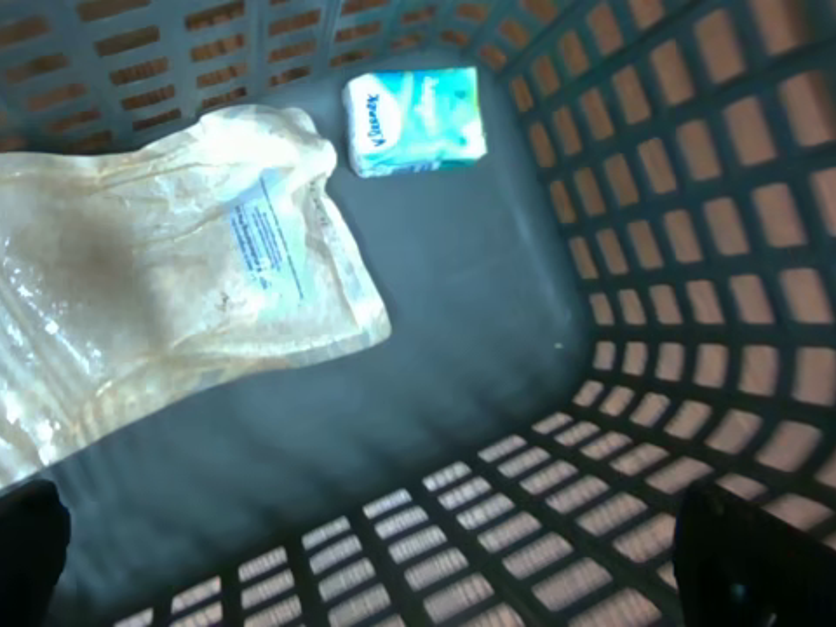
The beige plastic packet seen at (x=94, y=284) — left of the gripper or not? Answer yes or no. yes
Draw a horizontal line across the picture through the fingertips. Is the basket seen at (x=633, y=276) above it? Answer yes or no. Yes.
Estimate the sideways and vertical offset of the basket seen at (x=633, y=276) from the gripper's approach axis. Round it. The in-plane displacement from the gripper axis to the basket seen at (x=633, y=276) amounts to 15 centimetres right and 4 centimetres down.
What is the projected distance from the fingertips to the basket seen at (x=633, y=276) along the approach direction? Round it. Depth-wise, along the approach, the basket seen at (x=633, y=276) lies in front of the fingers by 21 centimetres.
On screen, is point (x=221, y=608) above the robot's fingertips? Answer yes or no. No.
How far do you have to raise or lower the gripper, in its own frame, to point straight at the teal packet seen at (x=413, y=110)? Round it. The gripper's vertical error to the teal packet seen at (x=413, y=110), expressed in its own frame, is 4 centimetres up.
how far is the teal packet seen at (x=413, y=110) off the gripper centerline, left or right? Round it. The horizontal offset in the image from the tool tip to the teal packet seen at (x=413, y=110) is 4 centimetres right.
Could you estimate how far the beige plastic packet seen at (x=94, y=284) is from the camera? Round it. The camera is separated from the beige plastic packet seen at (x=94, y=284) by 27 centimetres.
